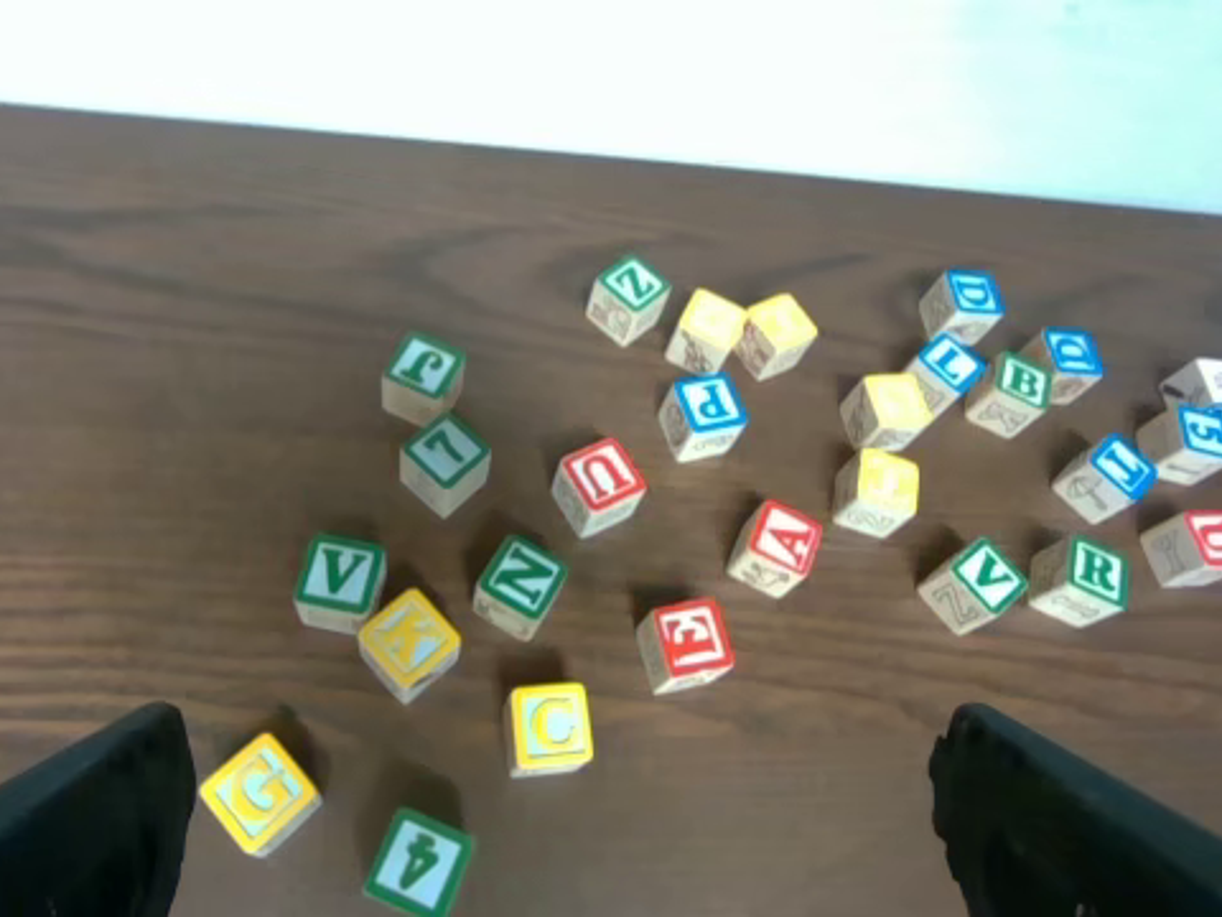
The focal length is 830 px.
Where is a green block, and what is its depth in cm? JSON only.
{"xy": [528, 574], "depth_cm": 34.6}
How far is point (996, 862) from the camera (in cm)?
8.4
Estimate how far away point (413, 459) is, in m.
0.363
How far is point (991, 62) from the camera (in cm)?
47.7
